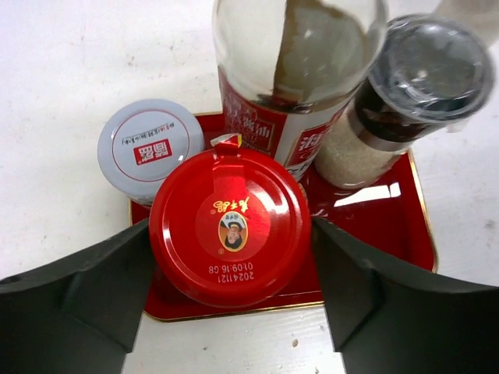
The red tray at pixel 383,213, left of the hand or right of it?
Right.

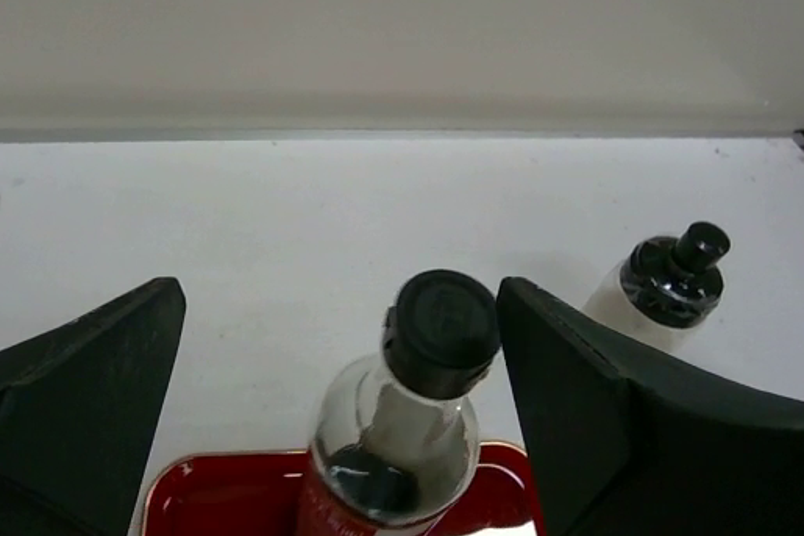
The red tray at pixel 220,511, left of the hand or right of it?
Left.

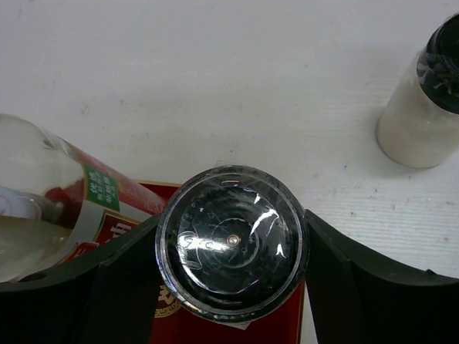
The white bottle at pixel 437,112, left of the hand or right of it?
Right.

